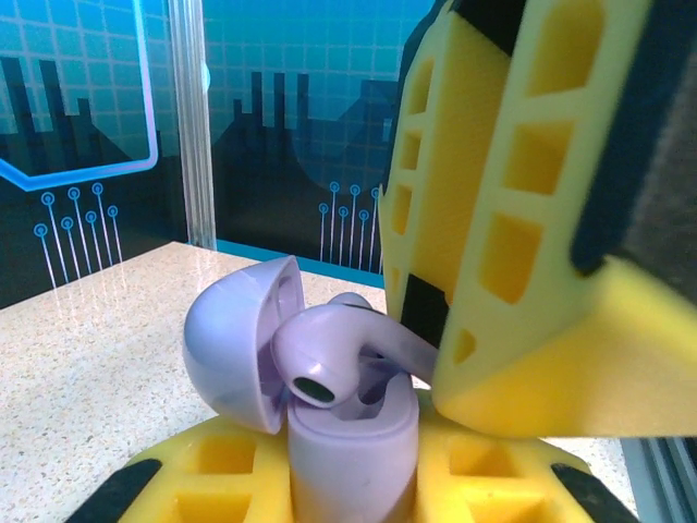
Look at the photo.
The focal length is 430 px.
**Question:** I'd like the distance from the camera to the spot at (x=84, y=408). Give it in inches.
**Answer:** 15.0 in from the camera.

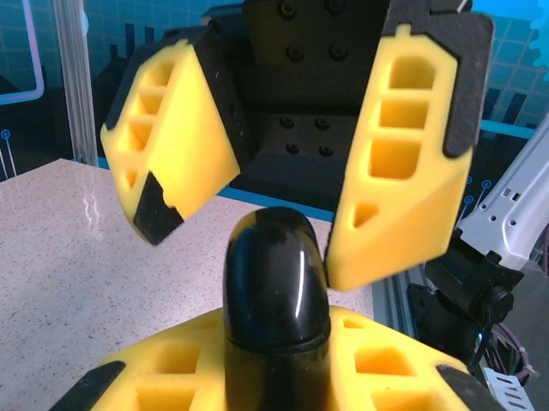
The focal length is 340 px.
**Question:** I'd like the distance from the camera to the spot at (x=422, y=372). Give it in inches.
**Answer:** 2.5 in from the camera.

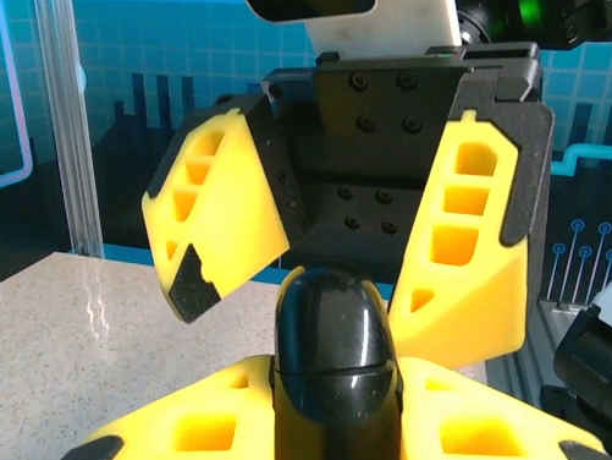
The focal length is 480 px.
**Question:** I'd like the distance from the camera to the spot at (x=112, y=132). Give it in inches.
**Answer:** 31.8 in from the camera.

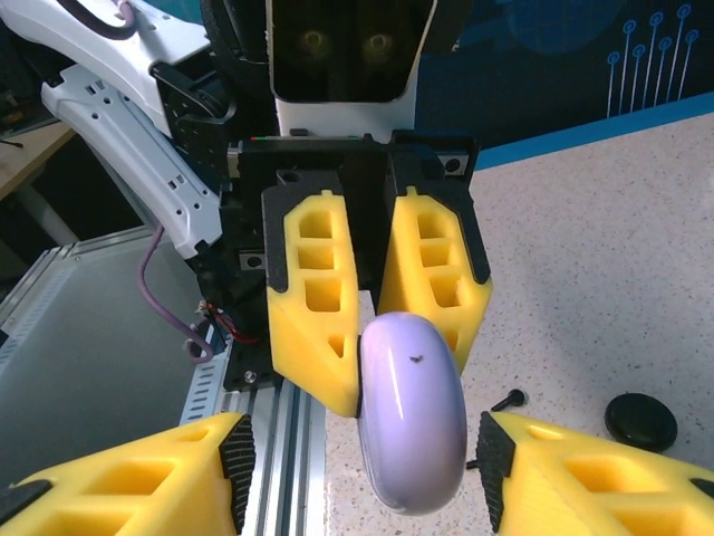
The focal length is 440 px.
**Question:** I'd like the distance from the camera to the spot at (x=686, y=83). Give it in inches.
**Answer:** 27.3 in from the camera.

